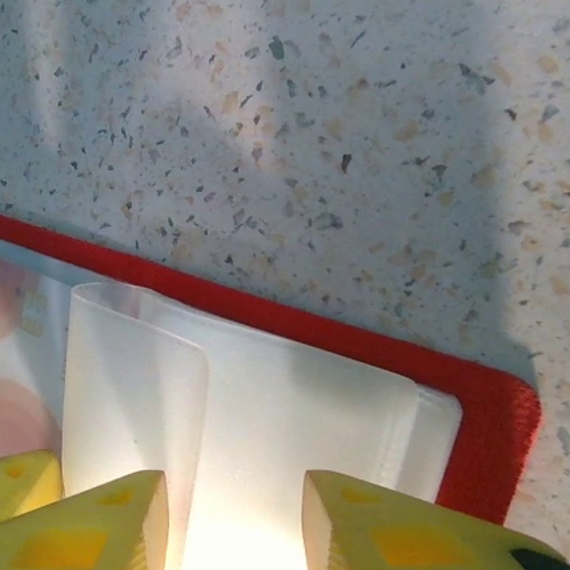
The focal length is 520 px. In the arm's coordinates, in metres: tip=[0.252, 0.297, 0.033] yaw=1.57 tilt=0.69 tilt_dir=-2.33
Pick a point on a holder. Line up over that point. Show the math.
Holder: pixel (485, 420)
Going straight down, the gripper lands at: (279, 468)
Gap right in the picture ≈ 0.039 m
Gap up in the picture ≈ 0.014 m
Picture right, in the arm's axes = (cos(yaw), sin(yaw)) = (cos(1.57), sin(1.57)) = (0.001, 1.000)
Picture up, in the arm's axes = (-sin(yaw), cos(yaw)) = (-1.000, 0.001)
Move = gap right × picture right + gap up × picture up = 0.039 × (0.001, 1.000) + 0.014 × (-1.000, 0.001) = (-0.014, 0.039) m
Target = tip + move = (0.252, 0.297) + (-0.014, 0.039) = (0.238, 0.336) m
Distance to move = √((-0.014)² + 0.039²) = 0.041 m
Already lined up (within 0.02 m)? 0.041 ≥ 0.02, so no
